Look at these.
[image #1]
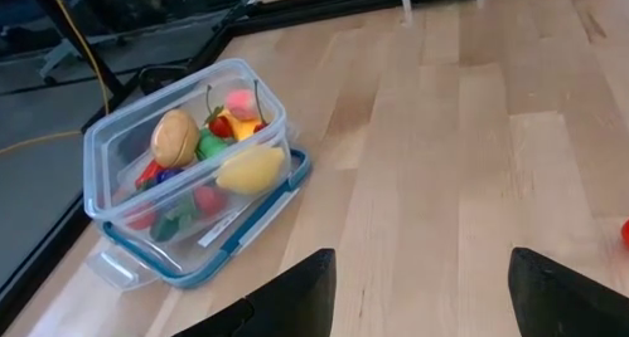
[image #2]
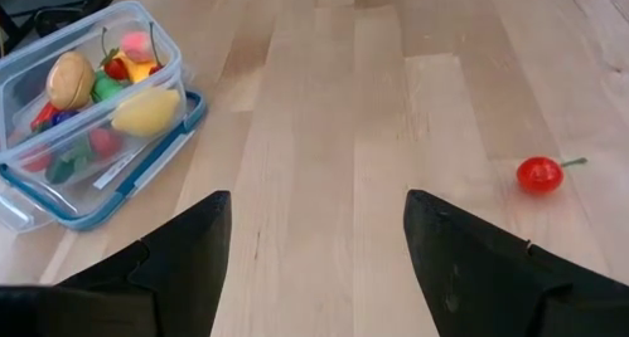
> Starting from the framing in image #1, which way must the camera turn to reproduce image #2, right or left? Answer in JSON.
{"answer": "right"}
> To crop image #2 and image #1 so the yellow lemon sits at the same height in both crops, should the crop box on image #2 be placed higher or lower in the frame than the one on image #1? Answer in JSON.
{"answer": "higher"}
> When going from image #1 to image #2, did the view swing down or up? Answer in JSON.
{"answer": "down"}
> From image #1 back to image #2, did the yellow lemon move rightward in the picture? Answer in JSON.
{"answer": "no"}
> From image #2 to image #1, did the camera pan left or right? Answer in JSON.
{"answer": "left"}
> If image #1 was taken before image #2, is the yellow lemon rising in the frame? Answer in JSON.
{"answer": "yes"}
